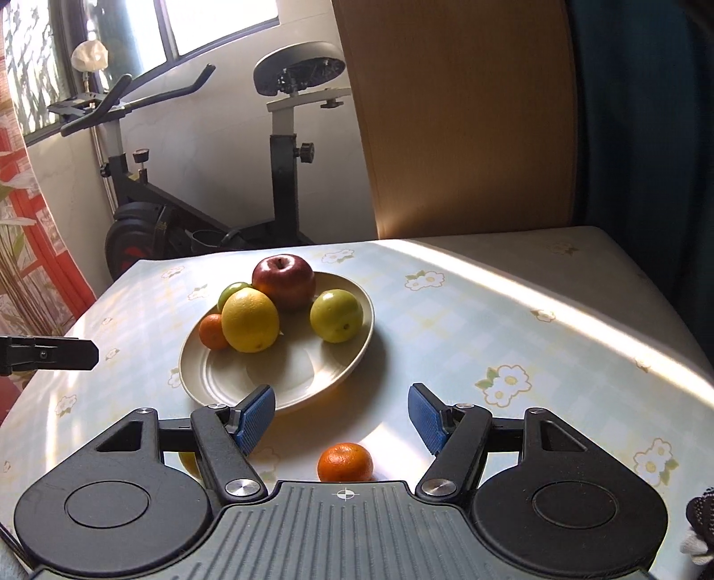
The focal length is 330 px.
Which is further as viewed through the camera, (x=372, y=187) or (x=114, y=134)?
(x=114, y=134)

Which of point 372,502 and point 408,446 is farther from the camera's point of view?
point 408,446

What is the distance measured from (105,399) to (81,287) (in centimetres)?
69.0

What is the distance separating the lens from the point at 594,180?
357mm

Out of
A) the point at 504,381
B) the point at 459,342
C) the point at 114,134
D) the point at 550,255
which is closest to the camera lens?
the point at 504,381

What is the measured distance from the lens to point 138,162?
2.629 ft

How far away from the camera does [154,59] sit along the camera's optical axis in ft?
3.066

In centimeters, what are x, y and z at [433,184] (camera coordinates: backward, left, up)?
(-43.4, -12.7, 18.2)

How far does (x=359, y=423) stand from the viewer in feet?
0.803

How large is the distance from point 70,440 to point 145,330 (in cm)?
19.2

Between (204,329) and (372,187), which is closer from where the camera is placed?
(204,329)

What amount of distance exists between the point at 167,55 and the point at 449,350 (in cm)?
148.7

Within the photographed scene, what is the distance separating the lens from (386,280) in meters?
0.384

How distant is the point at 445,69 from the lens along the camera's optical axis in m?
0.326

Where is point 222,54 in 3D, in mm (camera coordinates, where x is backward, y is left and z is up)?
(-803, 396, 855)

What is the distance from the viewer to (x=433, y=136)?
0.390 metres

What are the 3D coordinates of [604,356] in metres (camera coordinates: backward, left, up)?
(-0.226, -0.230, -0.037)

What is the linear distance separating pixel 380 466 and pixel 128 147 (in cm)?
147.7

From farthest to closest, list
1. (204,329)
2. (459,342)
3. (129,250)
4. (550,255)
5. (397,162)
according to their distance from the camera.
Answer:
(129,250) > (397,162) > (550,255) > (204,329) > (459,342)

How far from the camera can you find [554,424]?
7.6 centimetres

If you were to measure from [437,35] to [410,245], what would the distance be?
0.963 feet

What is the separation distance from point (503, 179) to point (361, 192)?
2.354 ft

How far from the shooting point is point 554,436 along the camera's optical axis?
7.5 centimetres
